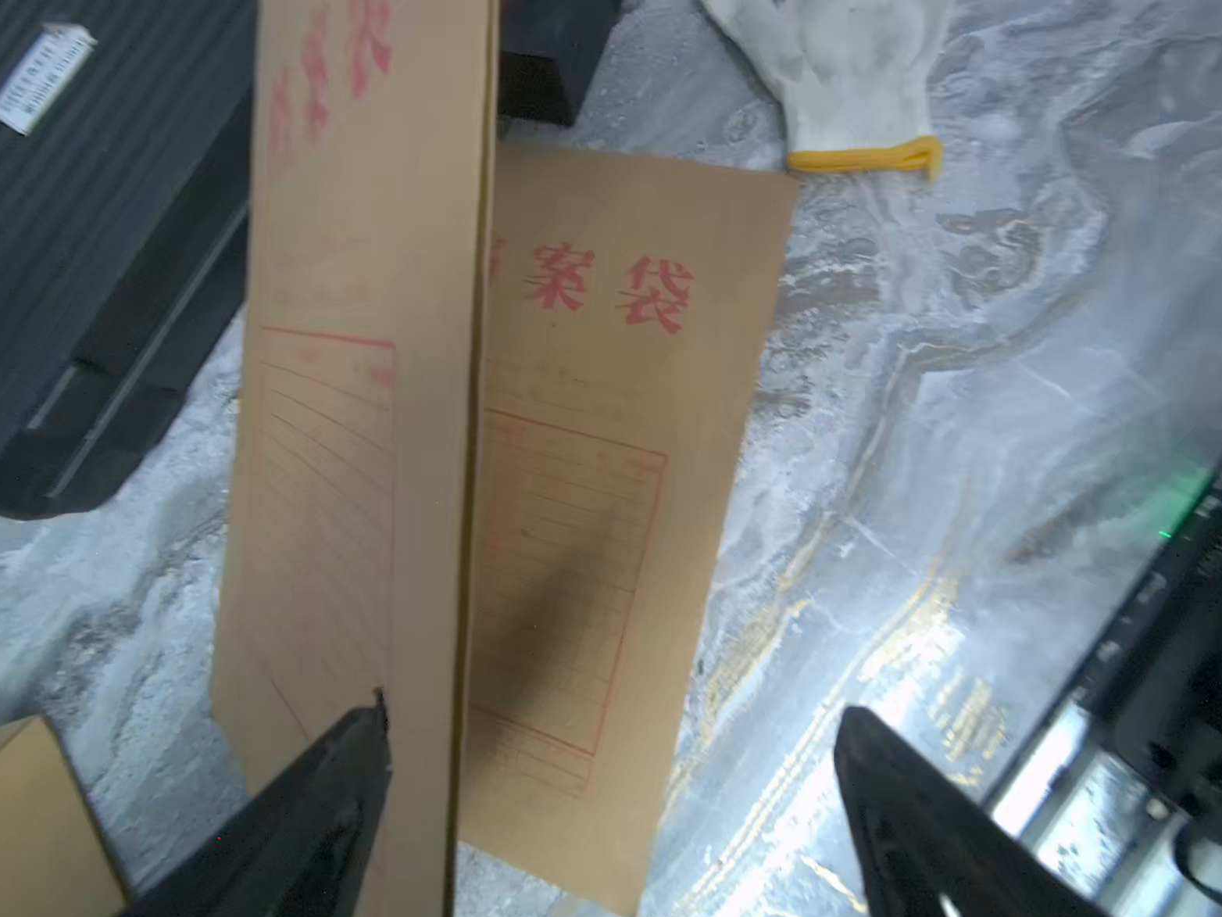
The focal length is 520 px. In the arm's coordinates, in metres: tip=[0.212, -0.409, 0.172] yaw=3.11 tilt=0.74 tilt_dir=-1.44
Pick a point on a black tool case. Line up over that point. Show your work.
Black tool case: at (61, 239)
Where the gripper would land: (661, 650)
Offset right in the picture: about -0.287 m
Offset up in the picture: about 0.184 m
Picture right, in the arm's axes = (cos(yaw), sin(yaw)) = (cos(3.11), sin(3.11)) = (-1.000, 0.032)
Picture up, in the arm's axes = (-sin(yaw), cos(yaw)) = (-0.032, -1.000)
Move = offset right * picture right + offset up * picture up = -0.287 * (-1.000, 0.032) + 0.184 * (-0.032, -1.000) = (0.281, -0.193) m
New position = tip + move = (0.212, -0.409) + (0.281, -0.193) = (0.493, -0.602) m
Distance to move = sqrt(0.281^2 + (-0.193)^2) = 0.341 m
Lined up to begin with (within 0.02 m)? 0.341 >= 0.02, so no
